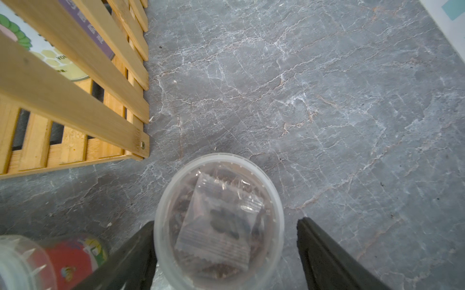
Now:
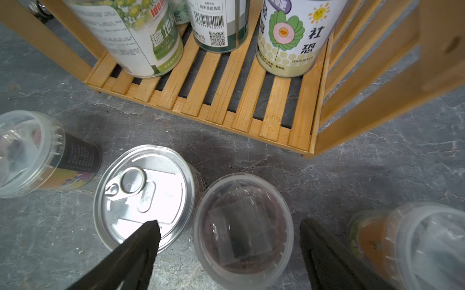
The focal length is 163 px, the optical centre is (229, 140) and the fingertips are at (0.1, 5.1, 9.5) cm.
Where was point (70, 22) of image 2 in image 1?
out of view
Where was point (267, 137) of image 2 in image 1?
[69, 161]
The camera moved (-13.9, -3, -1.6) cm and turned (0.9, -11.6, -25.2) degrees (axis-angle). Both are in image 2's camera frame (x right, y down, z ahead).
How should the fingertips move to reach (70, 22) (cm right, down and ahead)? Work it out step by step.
In image 1: out of view, so can't triangulate
Estimated depth ≈ 17.5 cm
Right of the camera ≈ -17.2 cm
Down from the camera ≈ -11.9 cm
From the fingertips = (right, down, depth) - fingertips = (-17.2, -11.9, 17.5) - (0.1, 5.1, 9.5) = (-17.3, -17.0, 8.0) cm
Is that point where the fingertips would close? no
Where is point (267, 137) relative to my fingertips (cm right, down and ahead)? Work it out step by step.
In image 1: (69, 161)
Lens distortion: small
Corrected for the turn = (69, 161) rotated by (-0.9, 11.6, 25.2) degrees = (128, 107)
Disparity in x = 128 - 267 = -139 px
Pixels from centre = 128 - 229 = -101 px
Depth = (focal length * move right - pixels from centre * move ahead) / disparity = (163 * (-13.9) - (-101) * (-1.6)) / (-139) = (-2265.7 - 161.6) / (-139) = -2427.3 / (-139) = 17.5 cm
Right of the camera = (x - centre x) * depth / focal length = (267 - 229) * 17.5 / 163 = 4.1 cm
Down from the camera = (y - centre y) * depth / focal length = (137 - 140) * 17.5 / 163 = -0.3 cm
From the fingertips = (right, down, depth) - fingertips = (4.1, -0.3, 17.5) - (0.1, 5.1, 9.5) = (4.0, -5.4, 8.0) cm
Is that point where the fingertips would close? no
